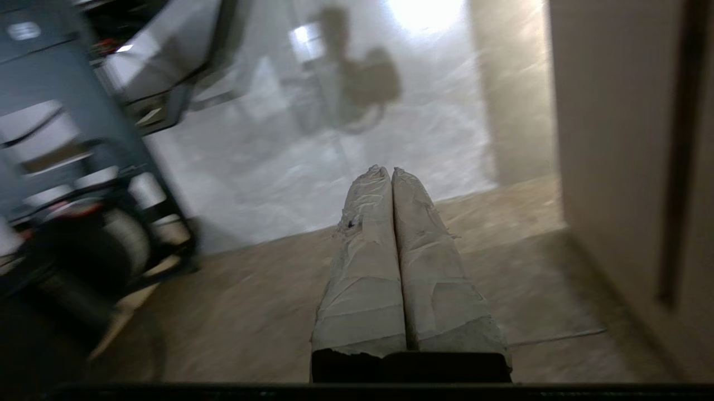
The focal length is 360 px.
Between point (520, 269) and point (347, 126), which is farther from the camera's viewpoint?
point (347, 126)

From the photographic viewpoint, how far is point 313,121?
81.6 centimetres

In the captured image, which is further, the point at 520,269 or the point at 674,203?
the point at 520,269

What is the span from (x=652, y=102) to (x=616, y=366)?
12.45 inches

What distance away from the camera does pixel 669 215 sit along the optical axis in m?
0.379

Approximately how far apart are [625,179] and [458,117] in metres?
0.395

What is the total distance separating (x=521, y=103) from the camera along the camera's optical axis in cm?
75.8

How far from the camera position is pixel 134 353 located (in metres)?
0.809

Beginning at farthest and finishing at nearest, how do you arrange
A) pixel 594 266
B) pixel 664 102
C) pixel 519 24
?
pixel 519 24 → pixel 594 266 → pixel 664 102

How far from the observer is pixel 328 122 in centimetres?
81.4

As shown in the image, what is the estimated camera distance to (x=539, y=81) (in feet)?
2.409

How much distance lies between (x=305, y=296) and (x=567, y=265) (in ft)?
1.650

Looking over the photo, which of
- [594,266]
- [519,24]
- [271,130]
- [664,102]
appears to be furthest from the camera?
[271,130]

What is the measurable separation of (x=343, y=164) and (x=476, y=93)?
33.4cm

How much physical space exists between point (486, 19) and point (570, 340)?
1.929ft

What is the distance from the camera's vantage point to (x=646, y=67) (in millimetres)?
347

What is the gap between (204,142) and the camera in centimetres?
85.3

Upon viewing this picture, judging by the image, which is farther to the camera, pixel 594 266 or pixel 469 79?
pixel 469 79

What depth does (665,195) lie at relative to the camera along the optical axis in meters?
0.375

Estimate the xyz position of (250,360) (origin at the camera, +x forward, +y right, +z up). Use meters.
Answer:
(0.663, -0.201, -0.292)

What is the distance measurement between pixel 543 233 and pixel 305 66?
59.3cm

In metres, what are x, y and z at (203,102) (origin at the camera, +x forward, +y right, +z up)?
(0.812, -0.352, 0.230)

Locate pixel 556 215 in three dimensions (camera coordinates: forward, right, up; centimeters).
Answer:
(72.6, 40.3, -2.5)
